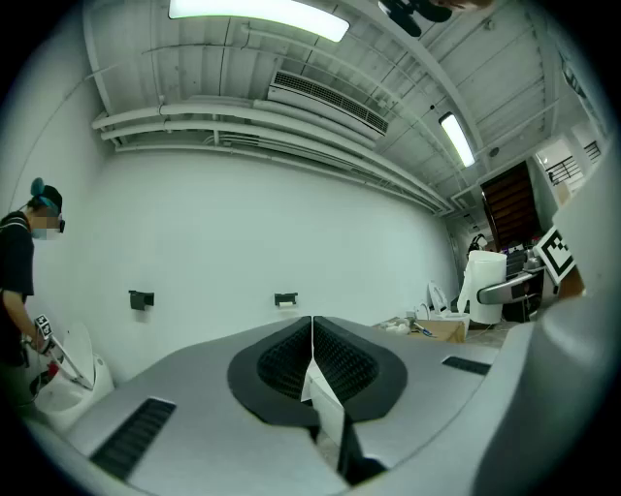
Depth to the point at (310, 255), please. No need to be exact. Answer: It's about 147 centimeters away.
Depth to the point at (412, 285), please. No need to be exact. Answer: It's about 208 centimeters away.
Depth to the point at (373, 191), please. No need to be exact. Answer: It's about 222 centimeters away.
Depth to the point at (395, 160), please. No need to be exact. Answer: It's about 218 centimeters away.
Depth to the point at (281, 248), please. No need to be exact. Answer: It's about 137 centimeters away.
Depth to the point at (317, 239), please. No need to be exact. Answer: It's about 155 centimeters away.
